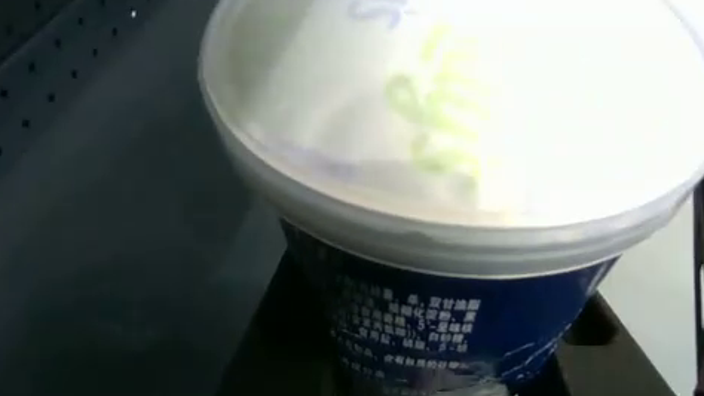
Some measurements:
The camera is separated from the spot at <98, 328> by 256 mm.
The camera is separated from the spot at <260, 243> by 286 mm.
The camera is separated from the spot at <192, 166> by 323 mm.
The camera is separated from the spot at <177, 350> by 249 mm.
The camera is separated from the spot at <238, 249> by 284 mm.
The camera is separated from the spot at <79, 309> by 262 mm.
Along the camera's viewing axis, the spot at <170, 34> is 412 mm out.
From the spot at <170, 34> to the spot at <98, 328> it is 253 mm.
